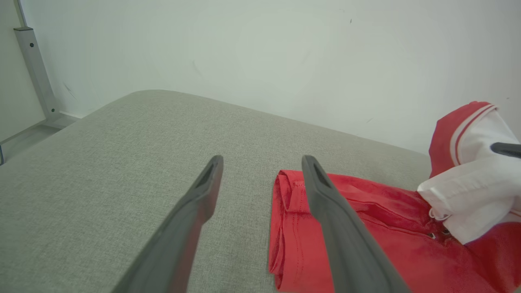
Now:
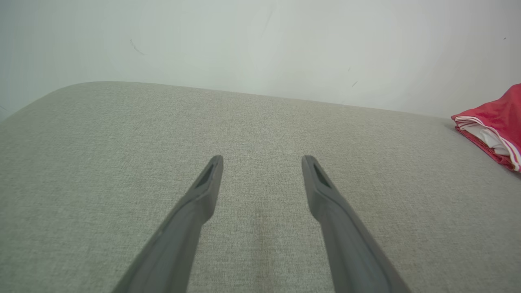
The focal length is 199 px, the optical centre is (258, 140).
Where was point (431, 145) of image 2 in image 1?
[425, 177]
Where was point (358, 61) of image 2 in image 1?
[375, 102]
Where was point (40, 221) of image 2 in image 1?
[153, 176]
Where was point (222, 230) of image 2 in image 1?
[266, 200]
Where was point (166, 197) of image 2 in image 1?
[230, 175]
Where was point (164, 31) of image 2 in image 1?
[220, 59]
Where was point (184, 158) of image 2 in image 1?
[240, 154]
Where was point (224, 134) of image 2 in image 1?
[265, 142]
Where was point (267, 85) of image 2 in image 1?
[294, 111]
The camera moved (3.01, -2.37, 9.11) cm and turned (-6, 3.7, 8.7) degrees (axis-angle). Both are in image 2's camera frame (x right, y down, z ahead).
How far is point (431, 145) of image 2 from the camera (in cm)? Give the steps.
In image 1: (425, 177)
Lens distortion: too large to triangulate
Estimated depth ≈ 29.4 cm
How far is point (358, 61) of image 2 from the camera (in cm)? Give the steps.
In image 1: (375, 102)
Lens distortion: small
Corrected for the turn = (375, 102) rotated by (6, -3.7, -8.7) degrees = (353, 65)
Disparity in x = 353 - 358 = -5 px, too small to triangulate
Estimated depth ≈ 50.3 cm
